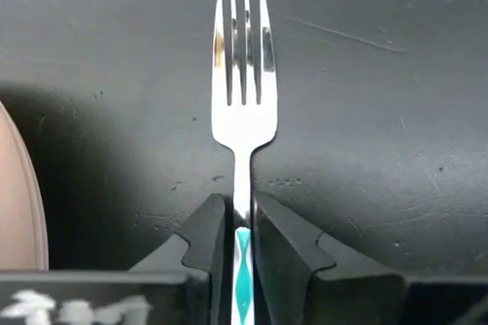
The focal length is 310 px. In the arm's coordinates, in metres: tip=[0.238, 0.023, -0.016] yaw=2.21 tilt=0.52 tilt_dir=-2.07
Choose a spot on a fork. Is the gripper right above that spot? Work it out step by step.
Fork: at (236, 82)
Going straight down, the gripper lands at: (236, 203)
Error right in the image ≈ 0.000 m
Error up in the image ≈ 0.042 m
Image right, in the arm's axes = (cos(yaw), sin(yaw)) = (cos(2.21), sin(2.21)) = (-0.597, 0.803)
Image up, in the arm's axes = (-sin(yaw), cos(yaw)) = (-0.803, -0.597)
Move = error right × image right + error up × image up = 0.000 × (-0.597, 0.803) + 0.042 × (-0.803, -0.597) = (-0.034, -0.025) m
Target = tip + move = (0.238, 0.023) + (-0.034, -0.025) = (0.204, -0.002) m
Distance to move = √((-0.034)² + (-0.025)²) = 0.042 m
Lined up (within 0.02 m)? 0.042 ≥ 0.02, so no
